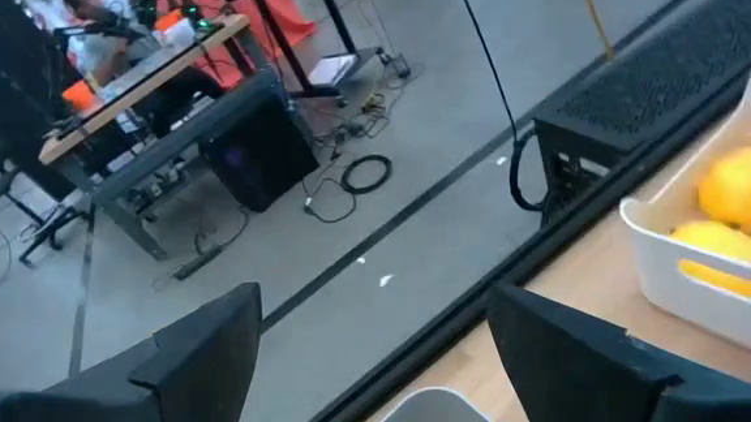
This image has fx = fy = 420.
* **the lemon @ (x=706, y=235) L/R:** right
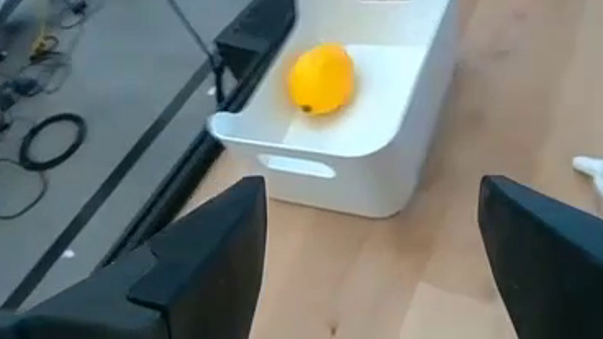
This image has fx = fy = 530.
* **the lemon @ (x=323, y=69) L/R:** left
